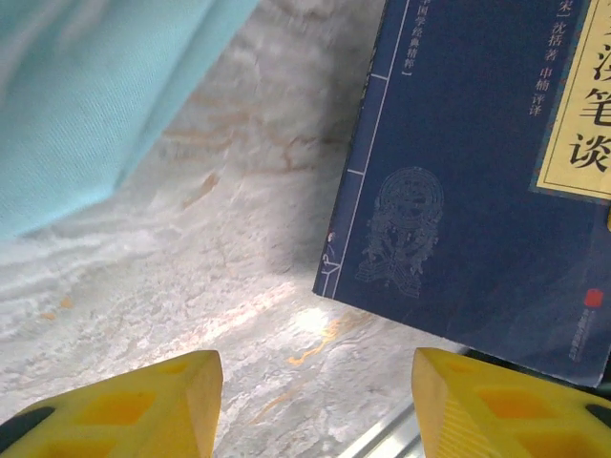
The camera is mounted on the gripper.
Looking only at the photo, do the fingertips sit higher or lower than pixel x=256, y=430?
higher

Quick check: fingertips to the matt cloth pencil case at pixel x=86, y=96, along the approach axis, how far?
0.037 metres

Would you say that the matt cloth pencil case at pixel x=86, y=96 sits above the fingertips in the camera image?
yes

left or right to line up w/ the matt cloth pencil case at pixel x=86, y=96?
left

